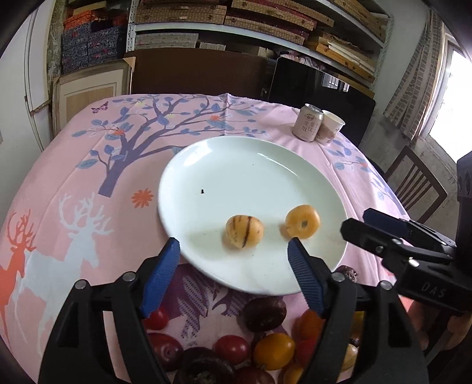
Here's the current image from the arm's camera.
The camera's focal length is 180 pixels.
[INFO] breadth of the yellow fruit seen at (244,231): 40 mm.
[INFO] foreground pick, the yellow fruit seen at (244,231) vs the paper cup seen at (332,124): The yellow fruit.
[INFO] shallower of the white plate seen at (256,177) and the small red tomato seen at (232,348): The small red tomato.
